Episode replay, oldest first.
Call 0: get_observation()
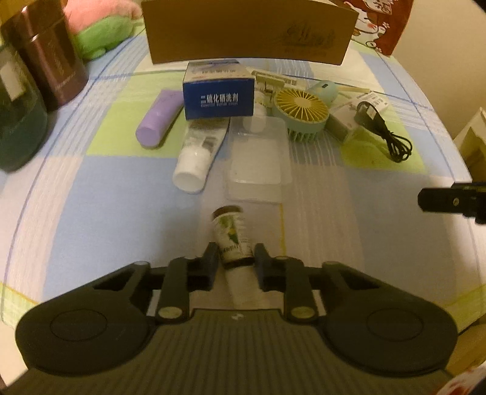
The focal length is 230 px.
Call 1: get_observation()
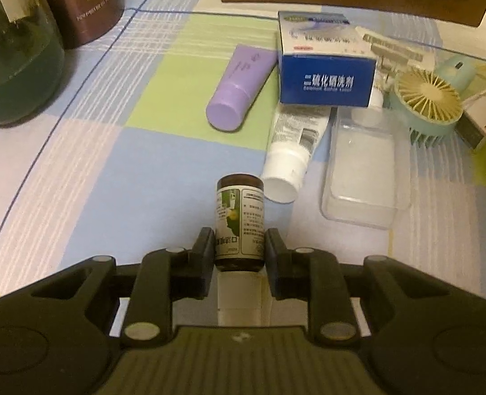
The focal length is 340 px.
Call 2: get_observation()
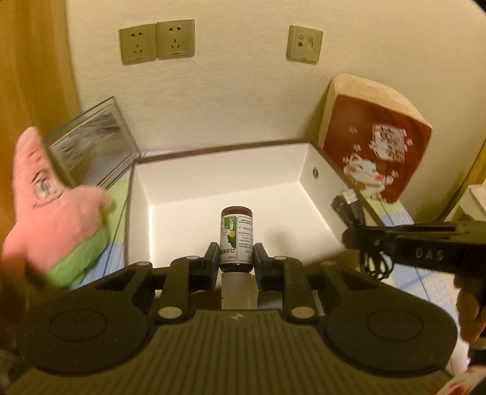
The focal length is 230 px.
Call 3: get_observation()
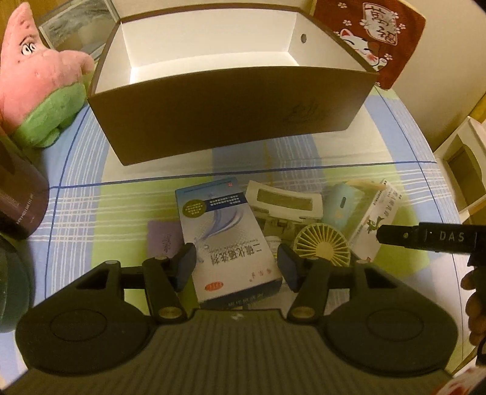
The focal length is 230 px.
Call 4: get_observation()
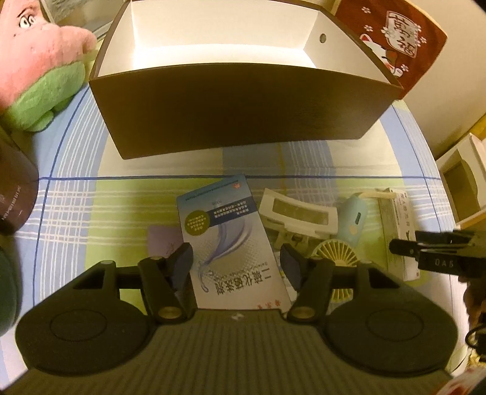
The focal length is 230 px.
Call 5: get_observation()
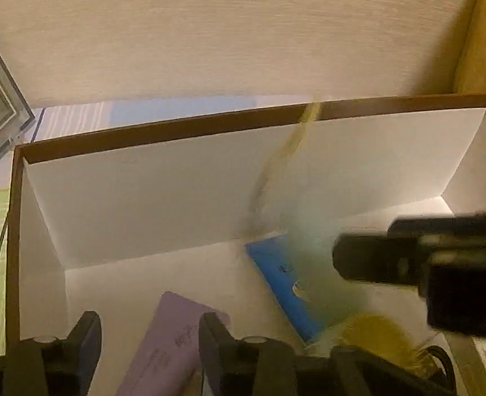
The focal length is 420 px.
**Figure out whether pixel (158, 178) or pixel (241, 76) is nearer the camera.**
Pixel (158, 178).

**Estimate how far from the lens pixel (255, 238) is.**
0.312 m.

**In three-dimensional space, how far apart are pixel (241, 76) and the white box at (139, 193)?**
0.234 m.

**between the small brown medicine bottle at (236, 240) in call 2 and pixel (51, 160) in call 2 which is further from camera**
Pixel (51, 160) in call 2.

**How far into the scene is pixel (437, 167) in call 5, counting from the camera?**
0.329 m.

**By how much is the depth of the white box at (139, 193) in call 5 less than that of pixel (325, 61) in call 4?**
0.105 m.

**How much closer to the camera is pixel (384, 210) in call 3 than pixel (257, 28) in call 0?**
0.042 m.

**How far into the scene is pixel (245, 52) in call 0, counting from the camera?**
0.322 m.

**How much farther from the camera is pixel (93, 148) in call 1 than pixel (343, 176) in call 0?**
0.038 m.

